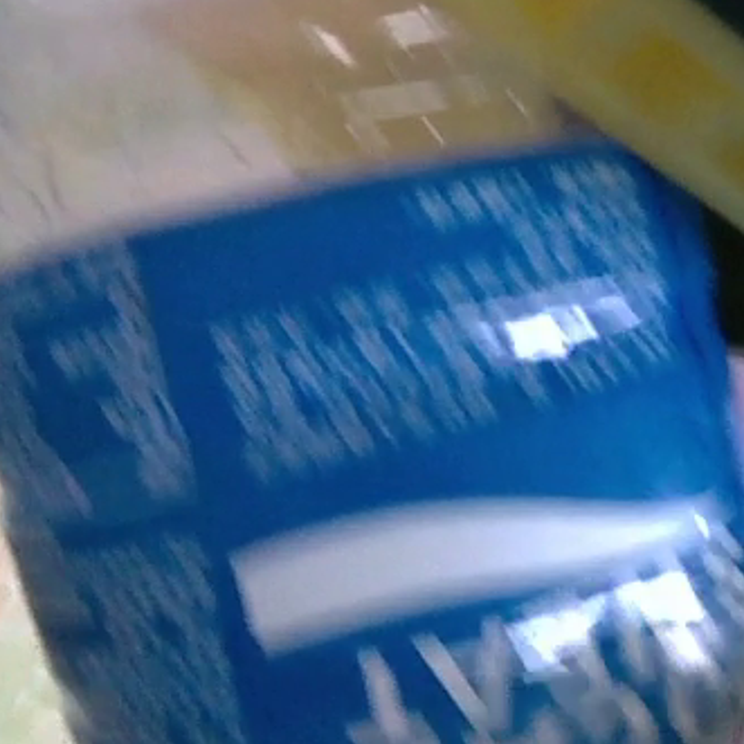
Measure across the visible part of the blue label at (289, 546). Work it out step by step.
Actual span ≈ 5.7 cm
Edge pixels: (29, 597), (737, 461)
Apparent span = sqrt((737 - 29)^2 + (597 - 461)^2) = 721 px
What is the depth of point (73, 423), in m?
0.063
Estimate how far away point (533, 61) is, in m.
0.063
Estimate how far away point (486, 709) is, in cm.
5.5
